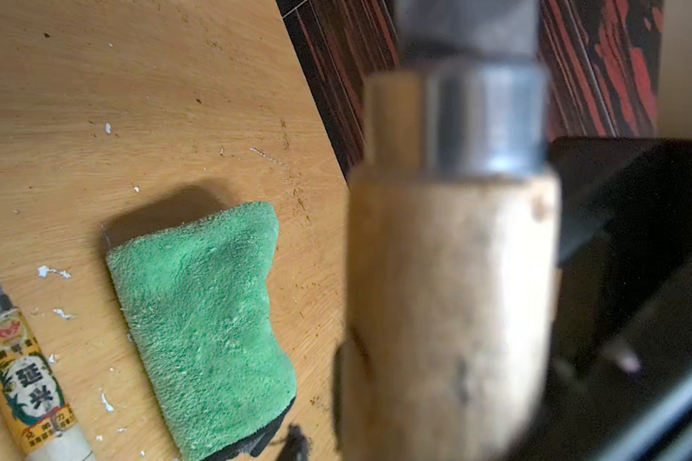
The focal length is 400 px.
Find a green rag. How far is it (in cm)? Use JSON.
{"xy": [188, 274], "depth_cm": 25.9}
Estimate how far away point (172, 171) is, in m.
0.331
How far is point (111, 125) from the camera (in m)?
0.295
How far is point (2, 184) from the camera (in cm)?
22.3
